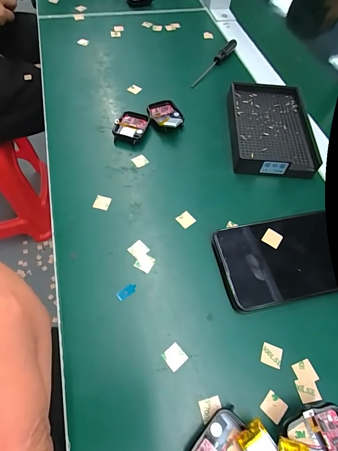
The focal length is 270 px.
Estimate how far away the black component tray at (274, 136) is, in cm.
33.5
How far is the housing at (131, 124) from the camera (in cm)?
33.1
